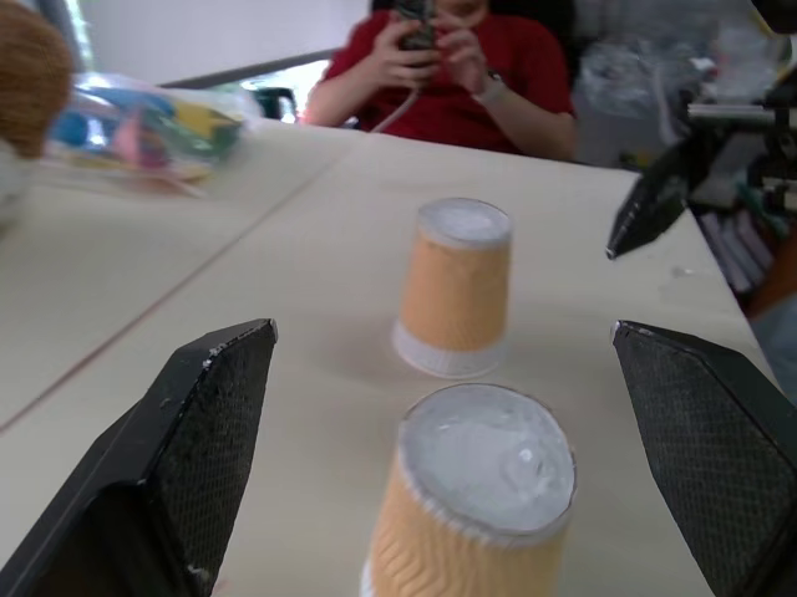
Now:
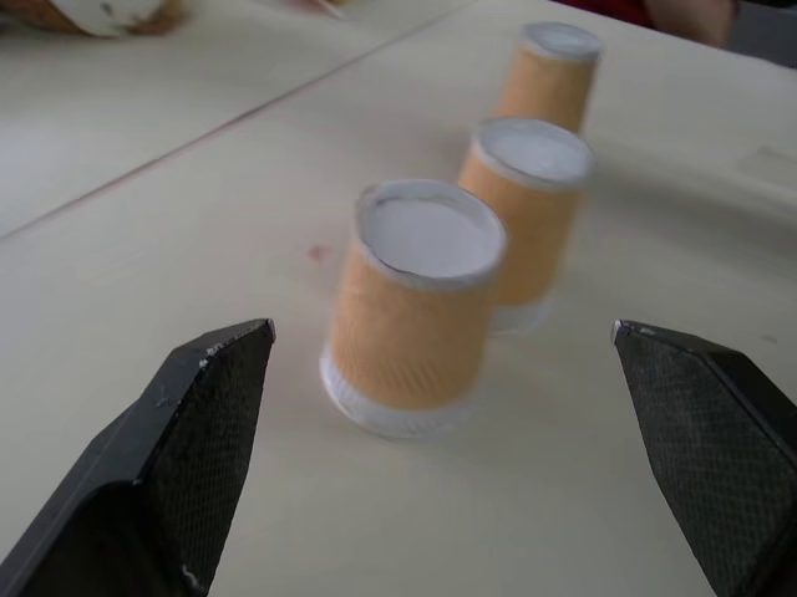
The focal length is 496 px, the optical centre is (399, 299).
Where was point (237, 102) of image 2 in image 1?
[70, 344]
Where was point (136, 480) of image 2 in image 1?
on the gripper
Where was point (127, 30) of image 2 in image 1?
out of view
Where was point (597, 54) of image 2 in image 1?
[508, 232]
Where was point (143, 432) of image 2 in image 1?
on the gripper
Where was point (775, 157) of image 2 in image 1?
[687, 277]
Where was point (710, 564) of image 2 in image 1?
on the gripper
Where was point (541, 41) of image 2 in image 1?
[442, 228]
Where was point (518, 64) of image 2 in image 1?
[421, 255]
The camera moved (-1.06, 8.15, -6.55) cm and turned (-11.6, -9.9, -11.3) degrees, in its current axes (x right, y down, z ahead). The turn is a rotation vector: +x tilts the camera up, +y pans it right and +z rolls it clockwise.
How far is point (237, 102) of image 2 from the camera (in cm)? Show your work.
Same point in image 1: (70, 344)
Lens distortion: small
Corrected for the turn = (70, 344) rotated by (11.6, 9.9, 11.3) degrees = (185, 192)
Shift in y = 192 - 102 = 90 px
Pixels from centre = 192 - 299 = -107 px
Depth = (focal length * move down - pixels from centre * move ahead) / shift = (496 * 8.15 - (-107) * (-6.55)) / 90 = (4042.4 - 700.85) / 90 = 3341.55 / 90 = 37.1 cm
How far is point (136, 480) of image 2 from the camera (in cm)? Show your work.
Same point in image 1: it moves with the camera, so can't triangulate
Estimated depth ~ 5.6 cm
